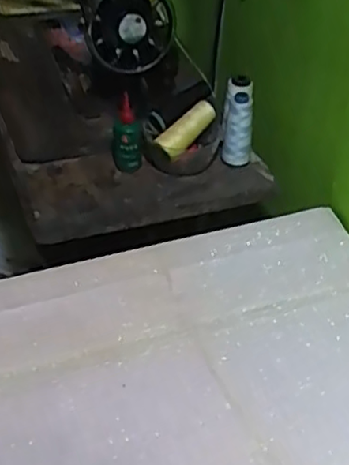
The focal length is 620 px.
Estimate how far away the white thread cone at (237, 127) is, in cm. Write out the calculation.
Edge pixels: (238, 75), (236, 167)
Real span ≈ 14.7 cm
Span in the image = √((238 - 236)² + (167 - 75)²) = 92 px
Distance from the camera = focal length × real span / span in the image = 620 × 14.7 / 92 = 99.1 cm
